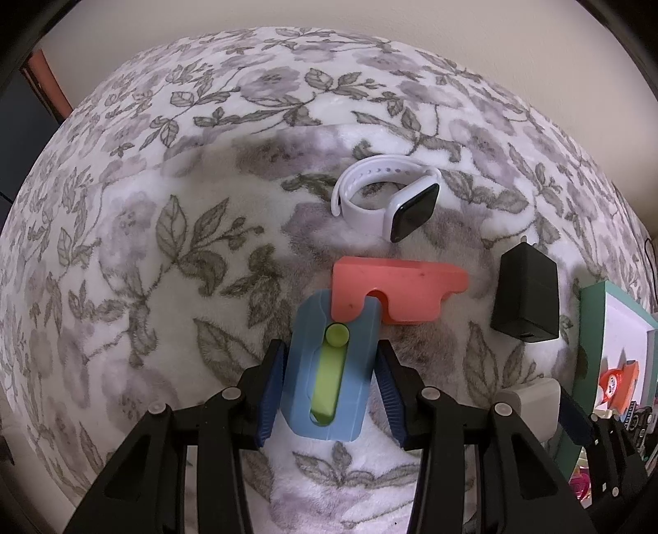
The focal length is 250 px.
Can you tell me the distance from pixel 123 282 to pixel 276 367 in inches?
4.93

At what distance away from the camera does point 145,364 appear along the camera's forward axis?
0.383 feet

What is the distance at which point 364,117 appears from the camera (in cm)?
16.7

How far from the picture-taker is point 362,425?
0.114 meters

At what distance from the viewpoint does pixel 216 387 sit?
0.382ft

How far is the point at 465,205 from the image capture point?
0.147 m

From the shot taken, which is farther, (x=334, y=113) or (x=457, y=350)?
(x=334, y=113)

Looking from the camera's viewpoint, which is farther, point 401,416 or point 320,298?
point 320,298

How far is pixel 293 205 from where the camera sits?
14.4cm

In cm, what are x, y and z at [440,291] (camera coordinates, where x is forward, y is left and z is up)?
(11.2, -5.4, -0.4)

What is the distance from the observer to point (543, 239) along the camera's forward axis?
0.140 metres

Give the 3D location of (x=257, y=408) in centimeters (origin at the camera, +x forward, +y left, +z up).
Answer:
(7.2, 2.3, -4.1)

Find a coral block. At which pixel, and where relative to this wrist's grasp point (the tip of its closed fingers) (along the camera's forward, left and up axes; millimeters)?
(395, 288), offset (-19, -31, 32)

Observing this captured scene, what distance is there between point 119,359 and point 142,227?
0.299 ft

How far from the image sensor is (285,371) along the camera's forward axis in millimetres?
110

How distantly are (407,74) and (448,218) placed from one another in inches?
7.41

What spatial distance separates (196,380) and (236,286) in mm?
58

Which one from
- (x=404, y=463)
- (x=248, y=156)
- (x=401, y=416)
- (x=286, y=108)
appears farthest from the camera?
(x=286, y=108)

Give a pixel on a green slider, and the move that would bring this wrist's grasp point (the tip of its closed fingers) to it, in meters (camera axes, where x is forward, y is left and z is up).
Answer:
[329, 374], offset (-0.025, -0.001, -0.006)
